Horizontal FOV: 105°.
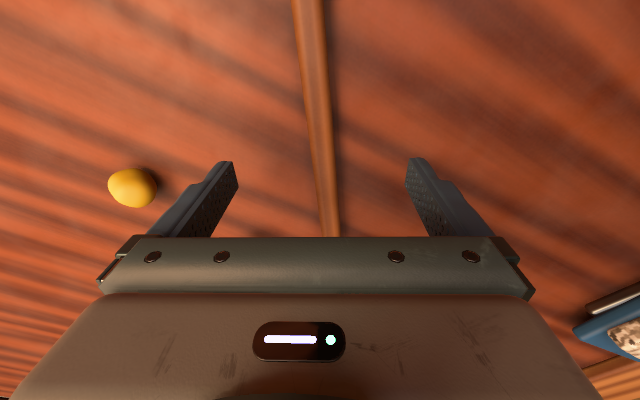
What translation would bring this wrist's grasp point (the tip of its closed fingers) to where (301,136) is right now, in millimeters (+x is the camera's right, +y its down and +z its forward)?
(-14, -30, 24)

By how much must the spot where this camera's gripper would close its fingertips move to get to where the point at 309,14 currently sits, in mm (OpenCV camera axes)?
(-6, -82, -29)

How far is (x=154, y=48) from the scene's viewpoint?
6.16 inches

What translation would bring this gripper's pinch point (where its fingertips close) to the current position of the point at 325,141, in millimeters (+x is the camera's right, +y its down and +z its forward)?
(4, -23, 11)

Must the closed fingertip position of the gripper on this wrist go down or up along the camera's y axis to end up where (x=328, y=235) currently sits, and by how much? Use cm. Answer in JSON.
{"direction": "down", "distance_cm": 5.0}

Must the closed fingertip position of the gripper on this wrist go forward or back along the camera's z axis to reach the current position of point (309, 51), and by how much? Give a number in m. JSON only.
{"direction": "back", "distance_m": 0.019}

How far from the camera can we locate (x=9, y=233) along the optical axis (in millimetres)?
250

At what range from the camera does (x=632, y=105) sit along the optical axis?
169mm

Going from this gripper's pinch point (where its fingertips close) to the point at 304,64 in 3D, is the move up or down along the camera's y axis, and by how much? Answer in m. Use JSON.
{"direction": "up", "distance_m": 0.063}

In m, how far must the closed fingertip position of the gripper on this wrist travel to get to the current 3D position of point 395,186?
0.079

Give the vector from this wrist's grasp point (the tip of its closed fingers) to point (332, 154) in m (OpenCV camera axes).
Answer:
(0.009, -0.015, 0.018)

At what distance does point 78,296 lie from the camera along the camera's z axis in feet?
1.013

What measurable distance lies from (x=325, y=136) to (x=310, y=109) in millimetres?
21

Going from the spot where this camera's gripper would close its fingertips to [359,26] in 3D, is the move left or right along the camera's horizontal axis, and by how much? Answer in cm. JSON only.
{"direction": "right", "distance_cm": 2.3}

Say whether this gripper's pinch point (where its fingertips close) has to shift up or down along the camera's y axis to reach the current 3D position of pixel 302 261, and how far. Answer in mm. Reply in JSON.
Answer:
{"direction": "down", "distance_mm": 35}

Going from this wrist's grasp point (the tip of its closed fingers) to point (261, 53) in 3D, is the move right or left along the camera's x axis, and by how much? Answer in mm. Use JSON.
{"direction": "left", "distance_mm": 37}

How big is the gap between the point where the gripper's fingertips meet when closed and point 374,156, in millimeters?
56

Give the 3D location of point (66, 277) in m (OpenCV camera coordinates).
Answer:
(-0.293, 0.090, 0.288)

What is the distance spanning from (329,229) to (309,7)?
0.156 m
